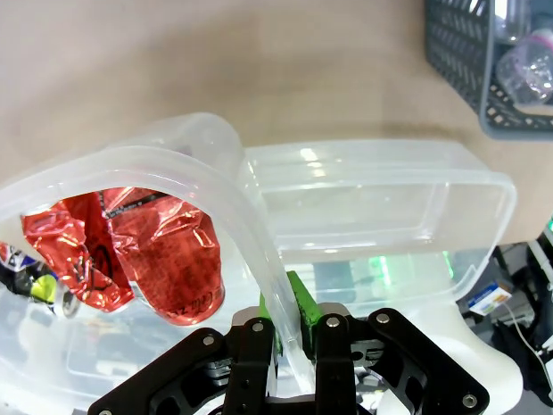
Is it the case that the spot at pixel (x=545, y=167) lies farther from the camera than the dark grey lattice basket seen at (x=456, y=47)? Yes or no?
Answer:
yes
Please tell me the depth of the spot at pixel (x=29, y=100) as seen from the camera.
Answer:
approx. 28.3 cm
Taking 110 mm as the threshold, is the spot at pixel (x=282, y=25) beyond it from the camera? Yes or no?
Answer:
yes
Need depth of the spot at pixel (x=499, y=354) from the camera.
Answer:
approx. 40.2 cm
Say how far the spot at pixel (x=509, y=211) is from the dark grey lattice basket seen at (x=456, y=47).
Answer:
approx. 16.9 cm
